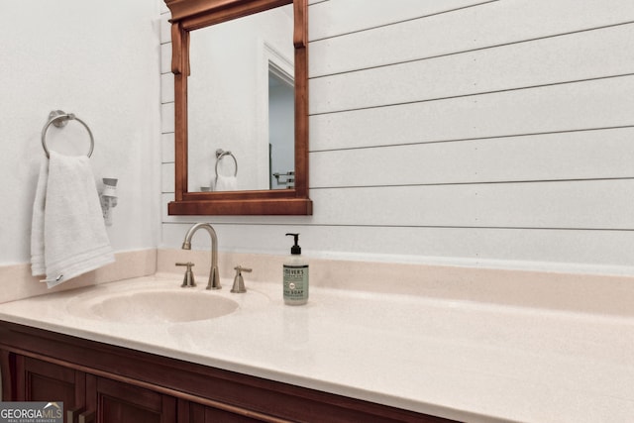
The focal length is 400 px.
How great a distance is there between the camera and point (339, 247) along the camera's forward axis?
4.01 feet

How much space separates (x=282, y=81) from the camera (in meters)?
1.28

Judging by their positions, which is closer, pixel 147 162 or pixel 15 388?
pixel 15 388

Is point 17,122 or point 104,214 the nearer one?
point 17,122

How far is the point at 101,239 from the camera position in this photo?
1.23m

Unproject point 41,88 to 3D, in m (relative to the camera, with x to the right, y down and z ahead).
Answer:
(-0.80, -0.36, 1.16)

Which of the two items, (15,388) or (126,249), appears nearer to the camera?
(15,388)

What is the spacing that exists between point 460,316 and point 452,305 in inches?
3.8

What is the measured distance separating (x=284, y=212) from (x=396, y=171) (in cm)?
37

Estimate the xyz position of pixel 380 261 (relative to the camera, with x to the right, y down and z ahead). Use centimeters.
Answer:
(18, 14, 115)

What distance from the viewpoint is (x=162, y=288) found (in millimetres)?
1293

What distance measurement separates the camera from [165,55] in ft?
5.00

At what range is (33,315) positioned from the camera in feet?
3.17

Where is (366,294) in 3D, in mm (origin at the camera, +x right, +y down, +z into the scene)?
(140, 238, 1142)

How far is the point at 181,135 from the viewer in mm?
1472

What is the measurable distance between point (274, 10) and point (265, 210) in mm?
652

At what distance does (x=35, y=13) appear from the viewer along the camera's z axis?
3.76 feet

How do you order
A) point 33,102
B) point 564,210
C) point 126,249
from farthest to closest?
1. point 126,249
2. point 33,102
3. point 564,210

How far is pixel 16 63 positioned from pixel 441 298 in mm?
1326

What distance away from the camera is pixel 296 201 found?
4.06 feet

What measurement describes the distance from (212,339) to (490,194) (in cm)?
76

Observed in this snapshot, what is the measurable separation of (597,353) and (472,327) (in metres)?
0.22

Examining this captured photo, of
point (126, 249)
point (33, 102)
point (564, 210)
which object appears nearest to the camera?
point (564, 210)
